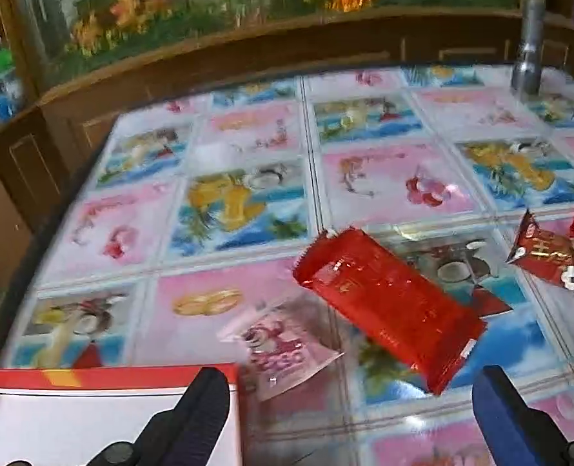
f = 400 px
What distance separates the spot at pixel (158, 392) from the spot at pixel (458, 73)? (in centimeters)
I'd say 60.0 cm.

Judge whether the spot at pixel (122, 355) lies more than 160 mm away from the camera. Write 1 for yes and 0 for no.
1

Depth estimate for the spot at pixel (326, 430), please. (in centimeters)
It's roughly 19.8 cm from the lens.

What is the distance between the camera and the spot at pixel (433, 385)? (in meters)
Close to 0.202 m.

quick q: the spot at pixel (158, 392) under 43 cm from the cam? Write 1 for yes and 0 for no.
1

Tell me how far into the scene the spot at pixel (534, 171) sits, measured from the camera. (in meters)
Somewhere near 0.343 m.

